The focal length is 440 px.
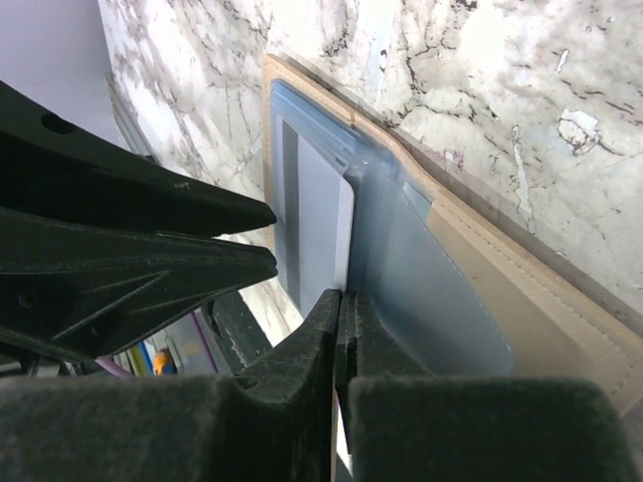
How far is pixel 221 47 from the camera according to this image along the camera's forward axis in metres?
0.227

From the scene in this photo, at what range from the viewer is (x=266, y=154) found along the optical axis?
0.605 feet

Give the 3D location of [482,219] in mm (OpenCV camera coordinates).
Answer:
(39, -5, 102)

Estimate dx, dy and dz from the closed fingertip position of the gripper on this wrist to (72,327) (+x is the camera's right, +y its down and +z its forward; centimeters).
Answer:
(-9.7, 1.2, 1.5)

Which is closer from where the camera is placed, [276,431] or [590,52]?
[276,431]

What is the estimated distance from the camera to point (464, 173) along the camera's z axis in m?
0.106

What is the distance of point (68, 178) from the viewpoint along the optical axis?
0.155 m

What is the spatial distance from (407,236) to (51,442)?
0.332 ft

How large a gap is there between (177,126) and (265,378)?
0.316 meters

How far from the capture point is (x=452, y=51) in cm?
10.0

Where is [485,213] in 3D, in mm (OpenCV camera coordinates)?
(40, -7, 104)

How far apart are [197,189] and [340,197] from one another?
0.062m

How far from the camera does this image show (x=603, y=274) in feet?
0.265

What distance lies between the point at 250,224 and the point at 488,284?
0.347 feet

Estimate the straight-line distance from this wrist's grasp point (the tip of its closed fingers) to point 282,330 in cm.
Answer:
12.5

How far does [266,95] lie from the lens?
0.580ft

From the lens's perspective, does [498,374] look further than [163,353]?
No

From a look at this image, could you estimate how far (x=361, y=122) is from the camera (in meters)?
0.134

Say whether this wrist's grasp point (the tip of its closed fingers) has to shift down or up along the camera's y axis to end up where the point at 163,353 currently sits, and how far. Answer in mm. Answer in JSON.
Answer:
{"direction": "down", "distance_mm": 189}

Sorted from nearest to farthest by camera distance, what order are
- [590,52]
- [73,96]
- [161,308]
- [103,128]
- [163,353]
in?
[590,52]
[161,308]
[73,96]
[103,128]
[163,353]

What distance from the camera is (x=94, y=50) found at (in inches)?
22.87

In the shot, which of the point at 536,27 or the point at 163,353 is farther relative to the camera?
the point at 163,353

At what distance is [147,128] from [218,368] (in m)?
0.263

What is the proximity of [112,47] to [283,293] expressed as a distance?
0.439 meters

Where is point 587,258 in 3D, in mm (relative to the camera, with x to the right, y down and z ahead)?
(54, 4, 83)

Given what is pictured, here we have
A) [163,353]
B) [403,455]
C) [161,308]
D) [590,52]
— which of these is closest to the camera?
[403,455]

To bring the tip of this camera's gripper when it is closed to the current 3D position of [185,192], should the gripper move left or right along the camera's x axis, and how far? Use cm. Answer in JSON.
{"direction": "left", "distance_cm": 5.8}
